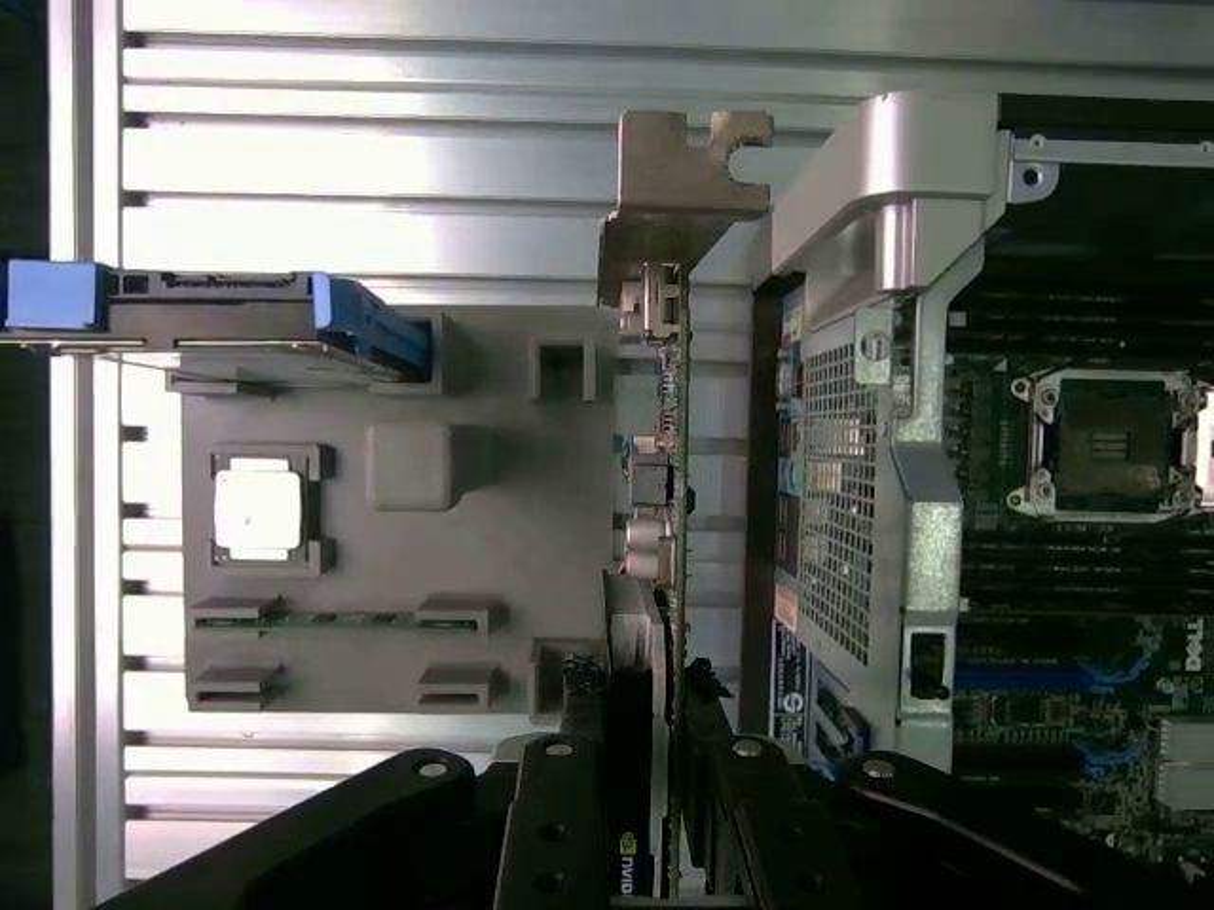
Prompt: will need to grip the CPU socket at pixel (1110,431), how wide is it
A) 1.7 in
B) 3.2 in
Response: B

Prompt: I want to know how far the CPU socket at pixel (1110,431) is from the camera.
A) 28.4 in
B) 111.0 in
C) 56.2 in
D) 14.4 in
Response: D

